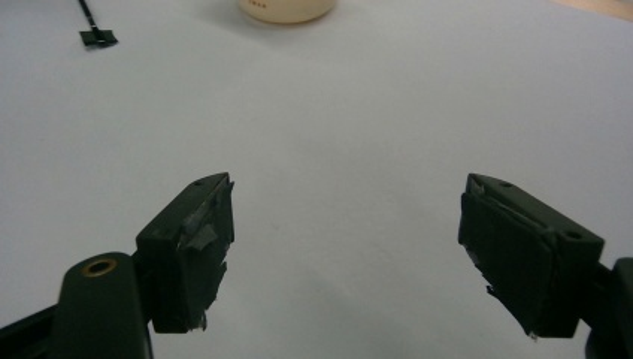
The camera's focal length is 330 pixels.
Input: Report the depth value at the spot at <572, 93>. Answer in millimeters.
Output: 243 mm
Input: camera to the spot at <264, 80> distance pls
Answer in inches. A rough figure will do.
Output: 10 in
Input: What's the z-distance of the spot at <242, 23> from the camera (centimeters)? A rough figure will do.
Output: 30 cm
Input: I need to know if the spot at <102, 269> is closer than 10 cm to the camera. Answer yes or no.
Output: Yes
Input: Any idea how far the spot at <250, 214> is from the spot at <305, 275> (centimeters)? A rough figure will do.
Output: 5 cm
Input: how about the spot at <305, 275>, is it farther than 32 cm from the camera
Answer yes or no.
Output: No
